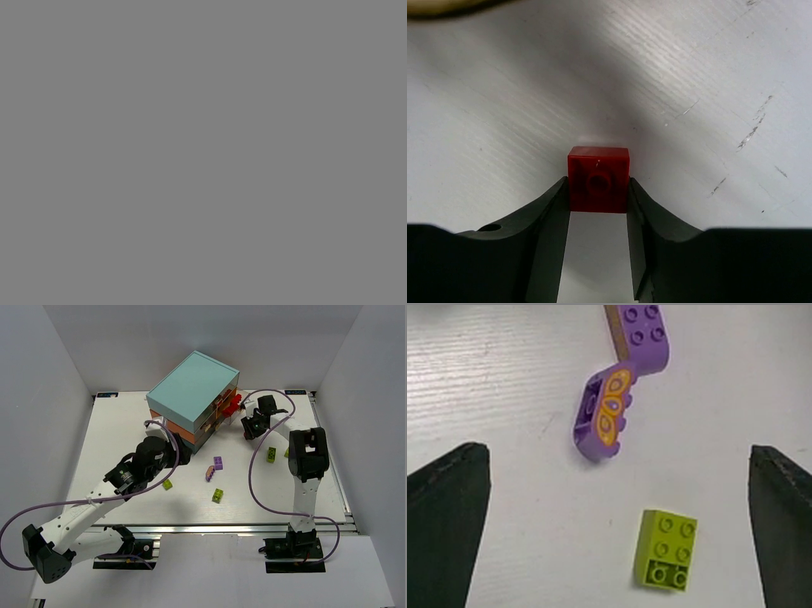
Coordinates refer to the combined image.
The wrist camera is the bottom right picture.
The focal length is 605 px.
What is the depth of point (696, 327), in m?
0.451
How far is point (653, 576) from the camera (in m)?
0.379
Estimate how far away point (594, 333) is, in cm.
41.3
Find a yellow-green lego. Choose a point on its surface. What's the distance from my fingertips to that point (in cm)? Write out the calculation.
Where the fingertips would meet: at (616, 458), depth ≈ 14.9 cm
Yellow-green lego: at (667, 549), depth ≈ 38.7 cm
Forward = object depth - fingertip depth = 38.7 - 14.9 = 23.8 cm
Right of the fingertips ≈ 2.4 cm
Down from the fingertips ≈ 8.5 cm
Distance = √(forward² + right² + down²) = √(23.8² + 2.4² + 8.5²) = 25.4 cm
